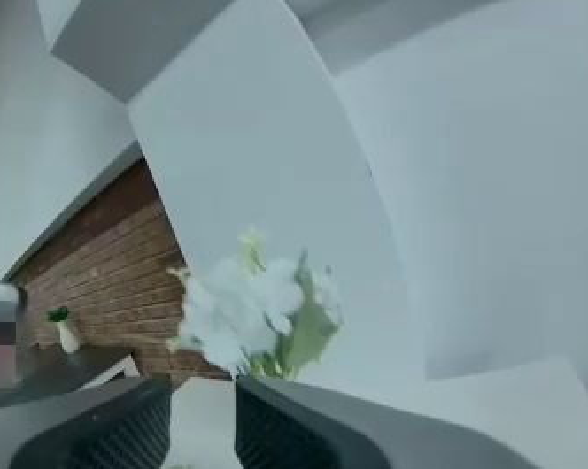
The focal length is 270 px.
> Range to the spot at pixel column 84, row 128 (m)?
0.63
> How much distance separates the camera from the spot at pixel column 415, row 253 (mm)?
576
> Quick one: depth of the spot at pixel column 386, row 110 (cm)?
54
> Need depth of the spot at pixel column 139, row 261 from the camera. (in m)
0.87
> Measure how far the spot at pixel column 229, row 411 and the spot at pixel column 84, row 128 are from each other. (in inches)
35
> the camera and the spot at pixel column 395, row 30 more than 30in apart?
No.
